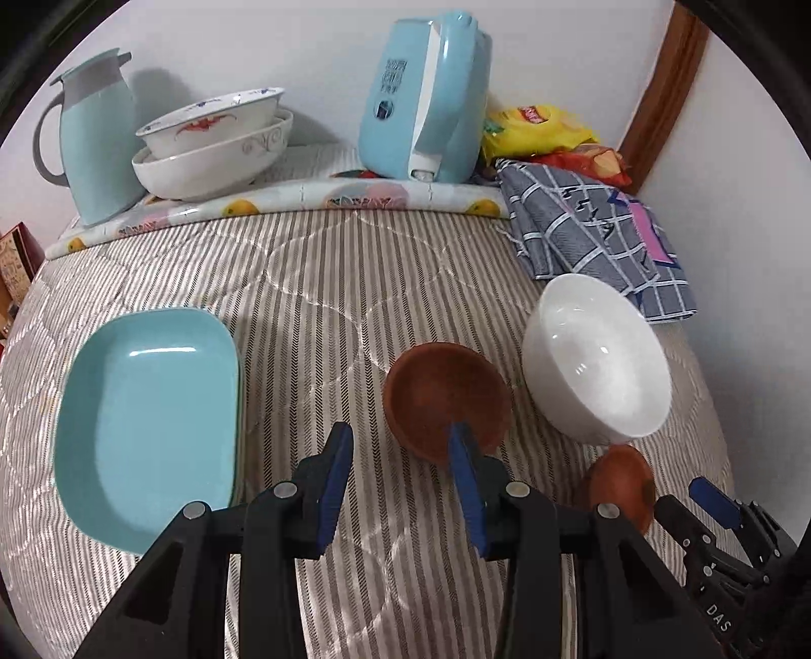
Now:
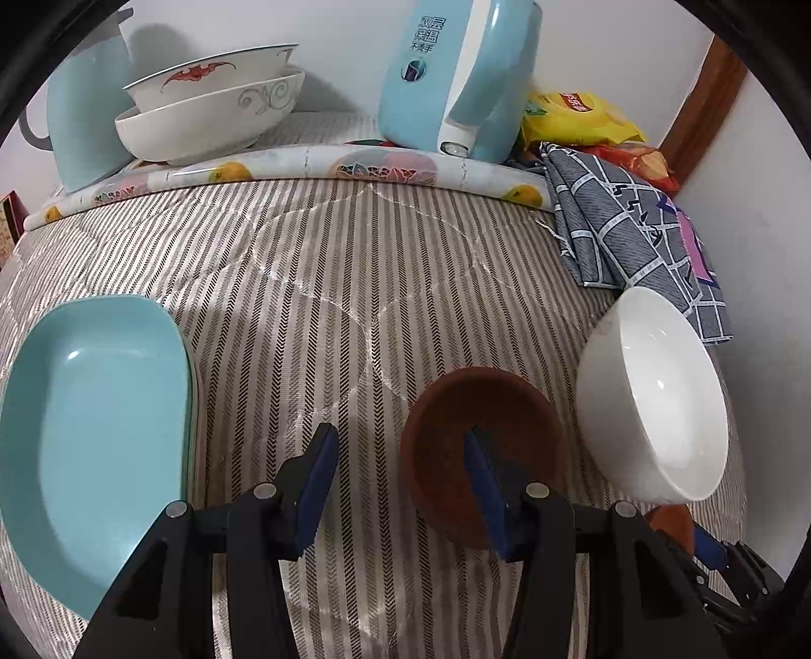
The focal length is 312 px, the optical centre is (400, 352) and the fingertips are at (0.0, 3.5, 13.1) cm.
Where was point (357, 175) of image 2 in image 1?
[343, 205]
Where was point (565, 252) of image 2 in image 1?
[521, 252]
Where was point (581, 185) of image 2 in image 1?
[529, 194]
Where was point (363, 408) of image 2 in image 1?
[358, 380]
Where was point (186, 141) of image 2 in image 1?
[199, 182]
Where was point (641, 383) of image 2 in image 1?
[585, 353]
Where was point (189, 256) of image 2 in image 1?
[215, 278]
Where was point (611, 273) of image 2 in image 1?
[560, 266]
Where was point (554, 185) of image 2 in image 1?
[508, 196]
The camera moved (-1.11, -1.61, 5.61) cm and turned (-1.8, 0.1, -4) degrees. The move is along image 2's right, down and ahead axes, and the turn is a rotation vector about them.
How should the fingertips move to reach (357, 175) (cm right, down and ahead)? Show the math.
Match in image 1: (343, 205)
Lens distortion: too large to triangulate
Depth ≈ 21.1 cm
Right of the camera ≈ -3.4 cm
Down from the camera ≈ -13.7 cm
Offset = (right, down, depth) - fingertips = (-3.4, -13.7, 21.1) - (0.0, 3.5, 13.1) = (-3.4, -17.2, 8.0) cm
Would the fingertips close on that exact spot? no
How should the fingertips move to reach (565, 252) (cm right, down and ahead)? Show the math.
Match in image 1: (521, 252)
Lens distortion: too large to triangulate
Depth ≈ 22.3 cm
Right of the camera ≈ 13.7 cm
Down from the camera ≈ -8.3 cm
Offset = (right, down, depth) - fingertips = (13.7, -8.3, 22.3) - (0.0, 3.5, 13.1) = (13.7, -11.8, 9.2) cm
Would the fingertips close on that exact spot? no
